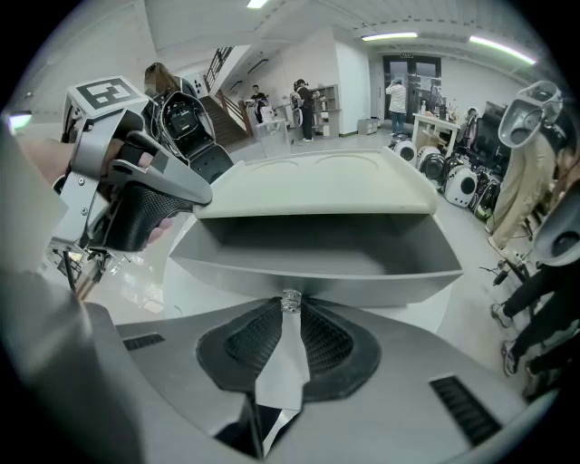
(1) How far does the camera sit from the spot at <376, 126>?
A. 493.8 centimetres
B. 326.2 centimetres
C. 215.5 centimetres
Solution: B
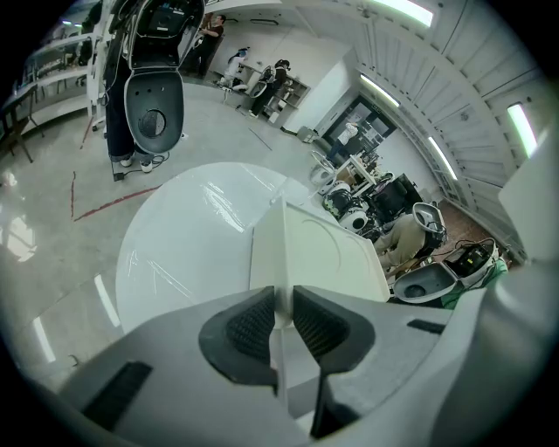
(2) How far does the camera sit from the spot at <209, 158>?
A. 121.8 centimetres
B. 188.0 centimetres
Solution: A
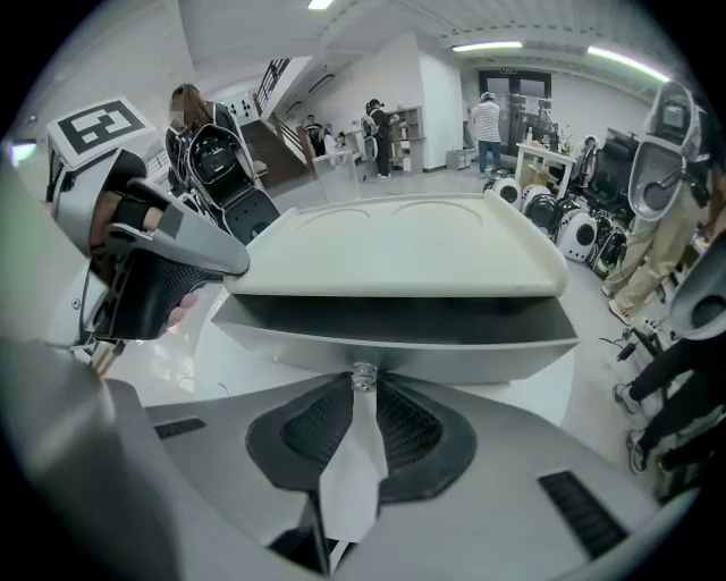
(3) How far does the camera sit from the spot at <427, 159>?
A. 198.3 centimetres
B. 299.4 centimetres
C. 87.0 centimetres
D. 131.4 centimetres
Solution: B
